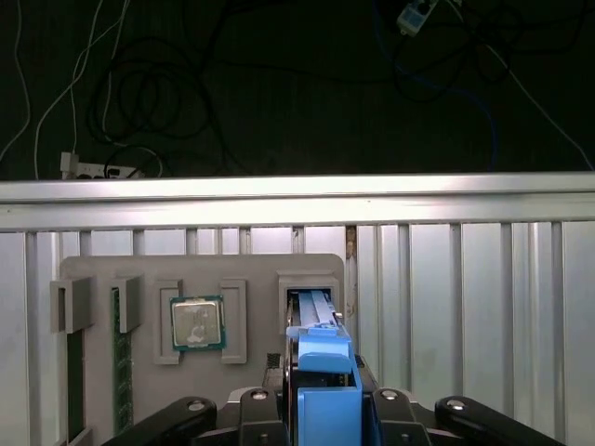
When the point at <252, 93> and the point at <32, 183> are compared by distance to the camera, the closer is the point at <32, 183>.
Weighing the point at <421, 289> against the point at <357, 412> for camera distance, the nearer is the point at <357, 412>.
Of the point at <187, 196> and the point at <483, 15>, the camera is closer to the point at <187, 196>.
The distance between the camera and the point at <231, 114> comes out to 111.1 centimetres.
